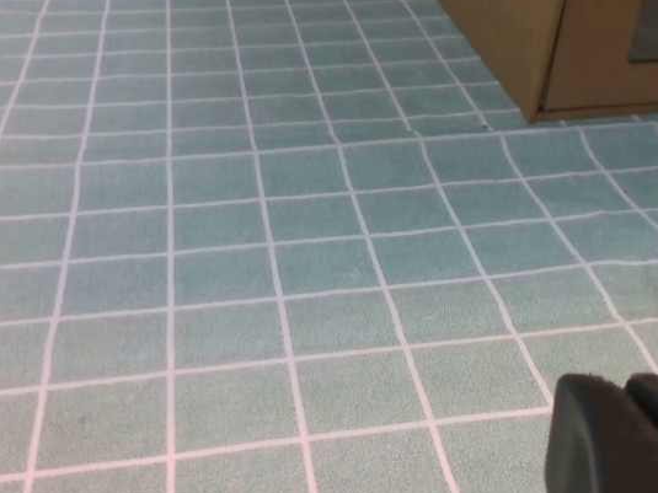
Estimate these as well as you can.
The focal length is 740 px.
- Can you see whether the box located at (519, 31) or the surface at (499, 271) is farther from the camera?
- The box located at (519, 31)
- Of the surface at (71, 282) and the surface at (164, 481), which lies nearer to the camera?
- The surface at (164, 481)
- I want the one farther from the camera, the surface at (133, 472) or the surface at (550, 358).
- The surface at (550, 358)
- the depth at the surface at (49, 453) (cm)?
- 26.4 cm
